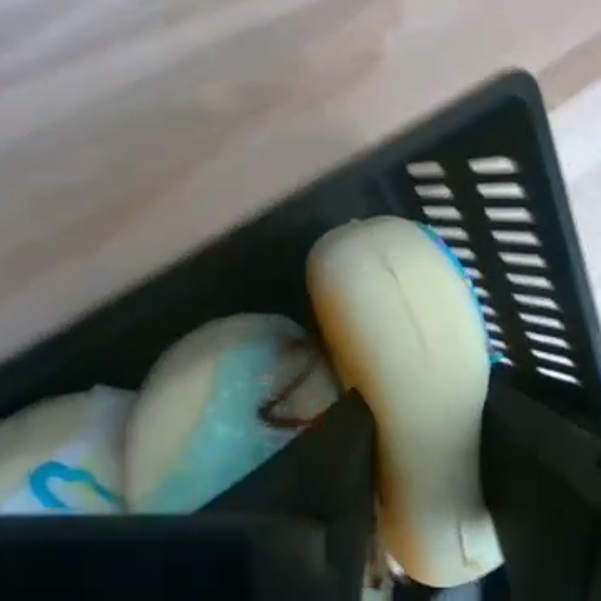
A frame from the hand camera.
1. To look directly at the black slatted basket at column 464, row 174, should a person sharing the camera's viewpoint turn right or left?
right
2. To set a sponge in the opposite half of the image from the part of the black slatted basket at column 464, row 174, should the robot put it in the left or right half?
left
